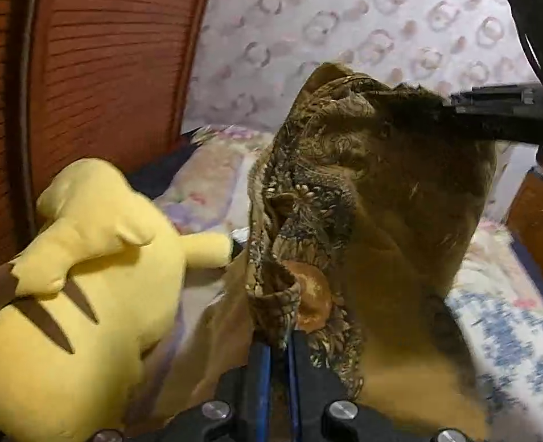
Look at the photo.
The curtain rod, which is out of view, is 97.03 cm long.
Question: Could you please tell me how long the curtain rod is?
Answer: The curtain rod is 97.03 cm long.

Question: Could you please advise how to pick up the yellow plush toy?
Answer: Squeeze its soft body gently

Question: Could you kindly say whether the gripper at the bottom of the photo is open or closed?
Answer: The gripper appears to be closed, with its fingers close together.

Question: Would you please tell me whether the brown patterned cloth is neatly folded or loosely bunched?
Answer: Loosely bunched

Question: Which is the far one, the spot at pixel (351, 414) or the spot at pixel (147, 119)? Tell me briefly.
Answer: The spot at pixel (147, 119).

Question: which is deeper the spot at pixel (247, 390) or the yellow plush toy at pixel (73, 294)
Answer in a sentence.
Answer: The yellow plush toy at pixel (73, 294) is further away.

